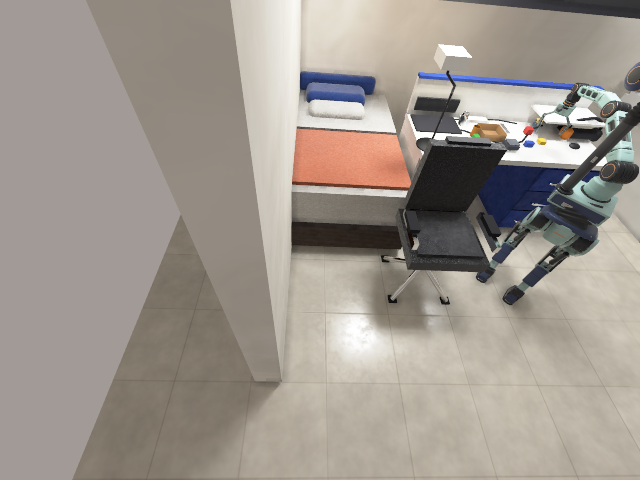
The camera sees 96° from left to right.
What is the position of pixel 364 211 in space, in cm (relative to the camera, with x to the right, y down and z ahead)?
(32.4, -20.7, 208.6)

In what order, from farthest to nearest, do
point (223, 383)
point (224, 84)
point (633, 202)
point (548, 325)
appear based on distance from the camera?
point (633, 202)
point (548, 325)
point (223, 383)
point (224, 84)

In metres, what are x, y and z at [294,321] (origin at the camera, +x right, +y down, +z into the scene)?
(-0.175, 0.560, 1.973)

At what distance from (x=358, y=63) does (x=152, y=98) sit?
2.69 m

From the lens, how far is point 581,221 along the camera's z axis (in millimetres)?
1557

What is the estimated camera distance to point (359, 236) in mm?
2233

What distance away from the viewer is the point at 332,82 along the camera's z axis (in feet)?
8.82

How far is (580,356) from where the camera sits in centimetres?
196.5

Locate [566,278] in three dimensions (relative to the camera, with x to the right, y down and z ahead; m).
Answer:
(2.036, 0.318, 2.370)

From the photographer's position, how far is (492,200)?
2.72 meters

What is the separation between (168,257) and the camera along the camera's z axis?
221.9cm

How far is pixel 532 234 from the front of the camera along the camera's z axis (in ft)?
8.71

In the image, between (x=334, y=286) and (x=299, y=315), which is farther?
(x=334, y=286)

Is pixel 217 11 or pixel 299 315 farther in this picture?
pixel 299 315

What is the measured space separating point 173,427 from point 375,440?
110.4 cm

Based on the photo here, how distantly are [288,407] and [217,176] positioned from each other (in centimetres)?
156.8

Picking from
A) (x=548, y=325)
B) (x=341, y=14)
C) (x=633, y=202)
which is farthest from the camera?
(x=633, y=202)

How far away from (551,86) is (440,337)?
6.748 feet

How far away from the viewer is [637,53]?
2564 mm

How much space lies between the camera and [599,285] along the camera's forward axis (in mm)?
2350

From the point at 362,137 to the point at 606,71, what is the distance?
96.92 inches

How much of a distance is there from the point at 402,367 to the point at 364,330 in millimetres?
324

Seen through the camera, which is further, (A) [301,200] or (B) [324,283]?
(B) [324,283]
